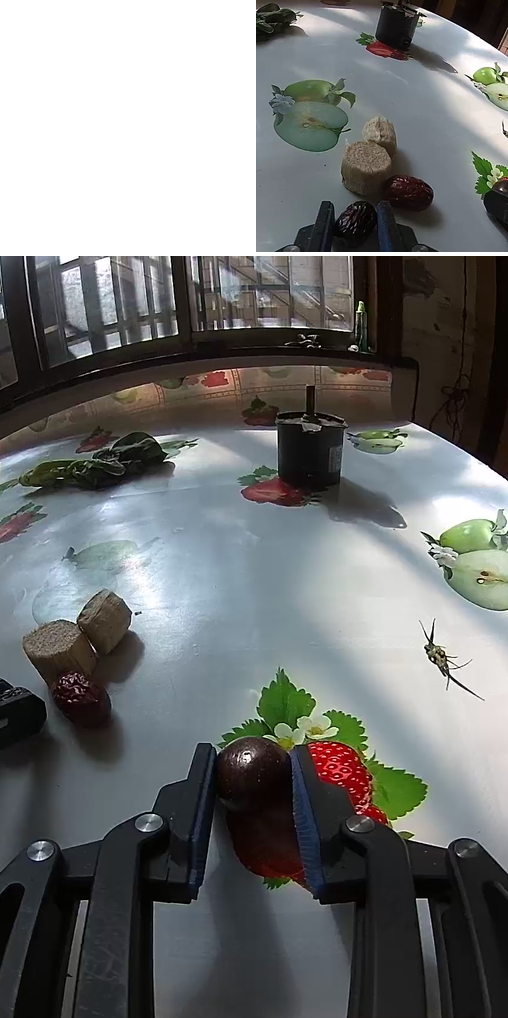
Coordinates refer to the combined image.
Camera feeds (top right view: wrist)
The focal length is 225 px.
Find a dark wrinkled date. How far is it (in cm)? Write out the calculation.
Location: (355, 224)
Edge pixels: (342, 212), (371, 233)
Span in pixels = sqrt((371 - 342)^2 + (233 - 212)^2) = 36 px
True span ≈ 1.9 cm
Distance = focal length * true span / span in pixels = 225 * 1.9 / 36 = 11.9 cm
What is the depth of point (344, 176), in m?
0.133
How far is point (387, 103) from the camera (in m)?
0.208
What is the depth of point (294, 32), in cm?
29.0
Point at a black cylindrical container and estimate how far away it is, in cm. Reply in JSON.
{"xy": [395, 26], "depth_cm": 28.2}
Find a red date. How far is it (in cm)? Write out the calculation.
Location: (409, 192)
Edge pixels: (404, 209), (411, 176)
Span in pixels = sqrt((411 - 404)^2 + (209 - 176)^2) = 34 px
True span ≈ 2.0 cm
Distance = focal length * true span / span in pixels = 225 * 2.0 / 34 = 13.2 cm
